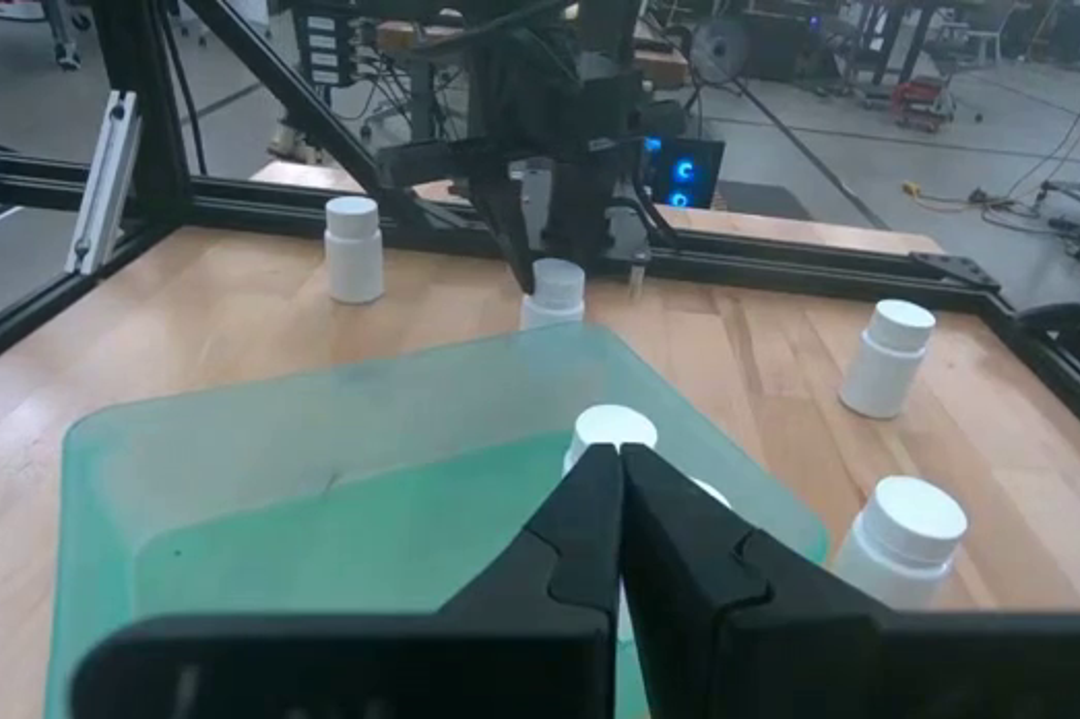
Would a camera move just long enough to touch the plain white bottle at pixel (x=352, y=238) be too short to touch the cap at pixel (x=913, y=515)?
no
Would an on-camera flash light the cap at pixel (x=913, y=515) less strongly than the plain white bottle at pixel (x=352, y=238)?
no
Turn the picture a quarter turn counterclockwise: would the cap at pixel (x=913, y=515) be above or below the plain white bottle at pixel (x=352, y=238)?
above
Turn the image upside down: which of the plain white bottle at pixel (x=352, y=238) or the cap at pixel (x=913, y=515) would now appear lower?
the plain white bottle
Suppose a sheet of paper hides the photo's right half. Would most of the cap at pixel (x=913, y=515) be hidden?
yes
